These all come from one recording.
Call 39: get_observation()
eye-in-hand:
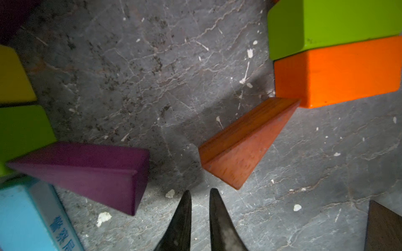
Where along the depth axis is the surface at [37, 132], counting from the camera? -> Around 8.1cm.
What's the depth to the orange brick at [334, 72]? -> Its depth is about 7.6cm.
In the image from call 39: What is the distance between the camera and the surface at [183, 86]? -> Somewhere near 9.5cm.
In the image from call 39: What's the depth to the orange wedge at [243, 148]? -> Roughly 7.5cm.
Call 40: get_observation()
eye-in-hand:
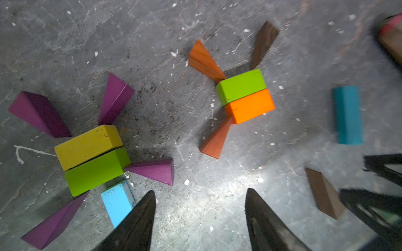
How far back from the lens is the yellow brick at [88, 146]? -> It's about 16.6cm away.
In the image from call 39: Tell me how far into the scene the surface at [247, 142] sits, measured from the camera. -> Somewhere near 7.5cm.
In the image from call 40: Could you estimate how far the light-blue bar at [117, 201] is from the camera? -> 17.8cm.
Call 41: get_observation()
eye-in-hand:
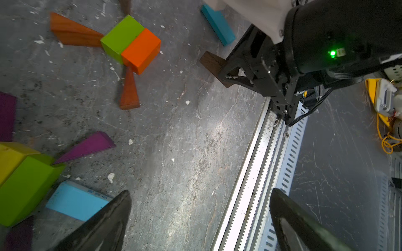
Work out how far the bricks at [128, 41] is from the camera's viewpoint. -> Roughly 20.9cm from the viewpoint.
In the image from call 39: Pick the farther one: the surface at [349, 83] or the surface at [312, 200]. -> That would be the surface at [312, 200].
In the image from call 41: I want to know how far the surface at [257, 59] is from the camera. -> Estimated at 12.4cm.
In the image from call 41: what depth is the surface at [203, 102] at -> Roughly 26.8cm from the viewpoint.
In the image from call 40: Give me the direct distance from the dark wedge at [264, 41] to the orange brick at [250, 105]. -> ~9.1cm
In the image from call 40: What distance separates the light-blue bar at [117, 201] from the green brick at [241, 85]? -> About 21.5cm, straight-line.
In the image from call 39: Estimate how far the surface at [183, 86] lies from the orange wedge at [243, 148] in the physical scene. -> Approximately 5.4cm.
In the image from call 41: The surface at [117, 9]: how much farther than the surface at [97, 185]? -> Depth difference is 4.5cm.
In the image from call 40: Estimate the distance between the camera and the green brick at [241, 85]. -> Around 19.1cm.
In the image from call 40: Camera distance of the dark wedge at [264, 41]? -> The dark wedge at [264, 41] sits about 20.2cm away.
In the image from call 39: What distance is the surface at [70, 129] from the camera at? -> That's 9.1cm.
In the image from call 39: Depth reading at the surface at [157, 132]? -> It's about 9.8cm away.
